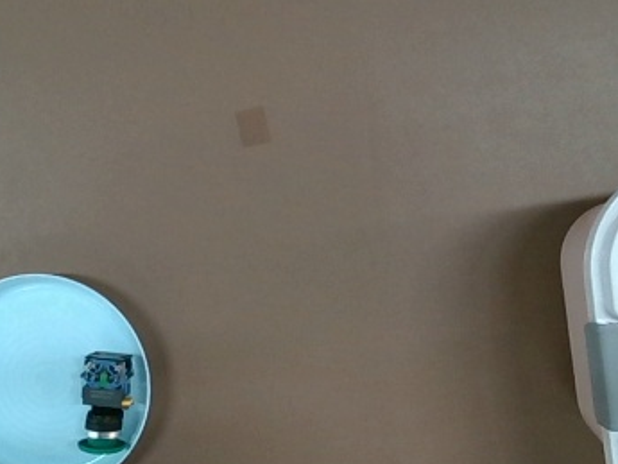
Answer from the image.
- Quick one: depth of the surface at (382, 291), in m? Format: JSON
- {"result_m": 0.566}
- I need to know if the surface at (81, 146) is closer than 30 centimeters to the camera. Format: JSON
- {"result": false}
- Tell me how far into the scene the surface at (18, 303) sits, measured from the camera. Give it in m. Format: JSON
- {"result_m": 0.571}
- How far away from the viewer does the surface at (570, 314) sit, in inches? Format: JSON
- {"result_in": 20.7}
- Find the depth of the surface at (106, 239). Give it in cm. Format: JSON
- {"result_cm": 57.1}
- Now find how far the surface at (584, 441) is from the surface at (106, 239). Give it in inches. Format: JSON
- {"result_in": 16.8}
